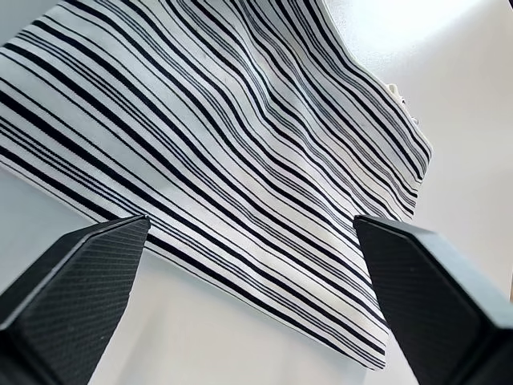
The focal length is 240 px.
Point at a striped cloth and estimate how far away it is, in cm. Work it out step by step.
Position in the image: (241, 160)
Endpoints: (36, 19), (408, 218)
Apparent span = √((408 - 36)² + (218 - 19)²) = 422 px
True span ≈ 27.8 cm
Distance from the camera = focal length · true span / apparent span = 240 · 27.8 / 422 = 15.8 cm
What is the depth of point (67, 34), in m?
0.11
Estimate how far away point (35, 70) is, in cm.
10.7
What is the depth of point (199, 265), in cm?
13.3
